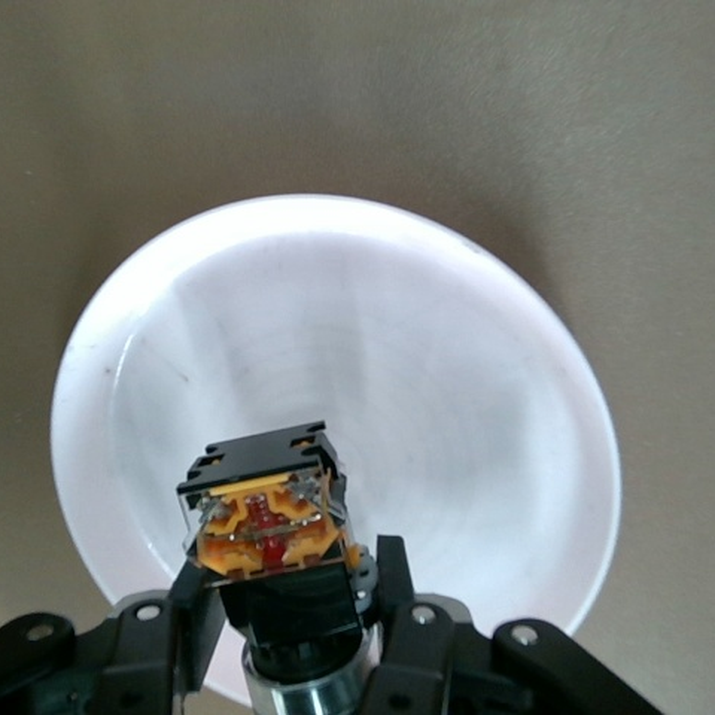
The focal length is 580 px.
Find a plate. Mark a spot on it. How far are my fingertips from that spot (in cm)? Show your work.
Where the fingertips would meet: pixel (305, 569), depth ≈ 16.4 cm
Plate: pixel (274, 312), depth ≈ 18.3 cm
Forward = object depth - fingertip depth = 18.3 - 16.4 = 1.9 cm
Right of the fingertips ≈ -1.1 cm
Down from the fingertips ≈ -7.5 cm
Straight-line distance = √(forward² + right² + down²) = √(1.9² + (-1.1)² + (-7.5)²) = 7.8 cm
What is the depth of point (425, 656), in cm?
10.3
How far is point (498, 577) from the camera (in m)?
0.192
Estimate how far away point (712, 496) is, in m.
0.179
